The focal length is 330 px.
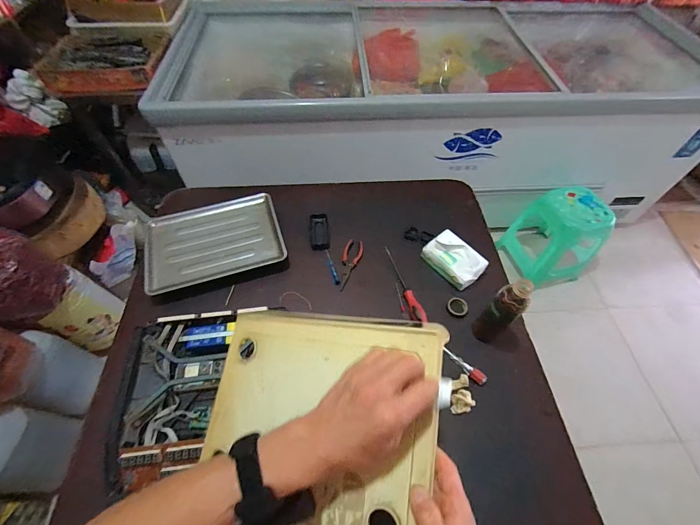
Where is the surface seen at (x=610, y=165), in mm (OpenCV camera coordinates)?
(1232, -459, 1553)

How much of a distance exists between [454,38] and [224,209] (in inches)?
64.05

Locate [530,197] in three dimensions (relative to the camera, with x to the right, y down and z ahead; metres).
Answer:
(0.907, -0.328, 1.650)

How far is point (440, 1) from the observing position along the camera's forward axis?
1.869 m

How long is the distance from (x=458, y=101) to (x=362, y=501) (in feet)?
5.199

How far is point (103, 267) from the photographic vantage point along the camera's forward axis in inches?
56.21

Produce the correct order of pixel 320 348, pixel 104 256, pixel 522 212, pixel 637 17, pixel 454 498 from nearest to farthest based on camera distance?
1. pixel 454 498
2. pixel 320 348
3. pixel 104 256
4. pixel 522 212
5. pixel 637 17

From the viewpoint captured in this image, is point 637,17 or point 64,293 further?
point 637,17

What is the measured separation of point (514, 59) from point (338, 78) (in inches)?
40.14

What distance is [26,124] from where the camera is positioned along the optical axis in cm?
157.0

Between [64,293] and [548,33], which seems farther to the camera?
[548,33]

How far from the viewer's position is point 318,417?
1.056 ft

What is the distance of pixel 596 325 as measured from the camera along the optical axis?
148.5 centimetres

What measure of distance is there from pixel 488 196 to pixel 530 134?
1.111 feet

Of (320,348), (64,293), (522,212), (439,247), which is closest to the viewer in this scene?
(320,348)

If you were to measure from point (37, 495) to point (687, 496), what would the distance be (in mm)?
2144

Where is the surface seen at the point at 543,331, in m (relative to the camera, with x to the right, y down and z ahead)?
(0.902, 0.321, 1.534)

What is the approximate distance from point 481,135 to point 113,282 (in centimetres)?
178.5

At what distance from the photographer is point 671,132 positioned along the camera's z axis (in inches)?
56.06

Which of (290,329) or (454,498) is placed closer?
(454,498)

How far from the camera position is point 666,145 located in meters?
1.468

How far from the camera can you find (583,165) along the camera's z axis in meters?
1.575

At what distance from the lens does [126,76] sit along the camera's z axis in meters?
1.407
